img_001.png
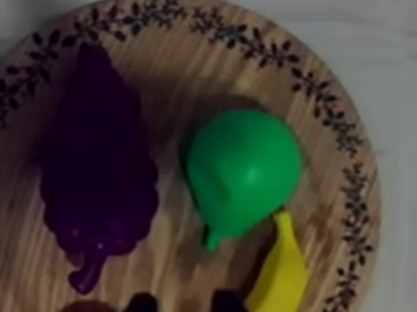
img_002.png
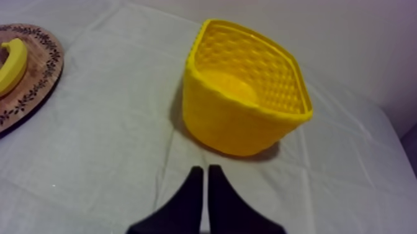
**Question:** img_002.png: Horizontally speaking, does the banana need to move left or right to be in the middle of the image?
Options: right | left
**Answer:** right

